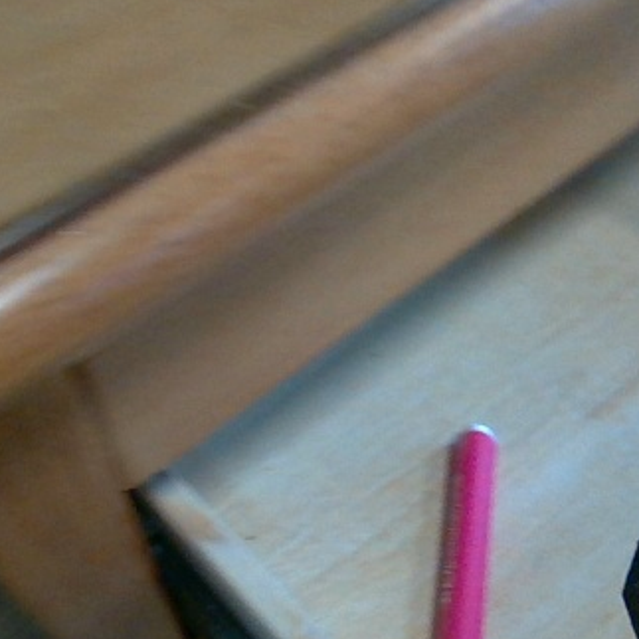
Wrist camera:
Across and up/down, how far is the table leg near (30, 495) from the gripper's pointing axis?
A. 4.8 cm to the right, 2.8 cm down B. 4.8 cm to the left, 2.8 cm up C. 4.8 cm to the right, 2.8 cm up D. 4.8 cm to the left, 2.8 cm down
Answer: D
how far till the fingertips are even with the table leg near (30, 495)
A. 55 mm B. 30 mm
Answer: A
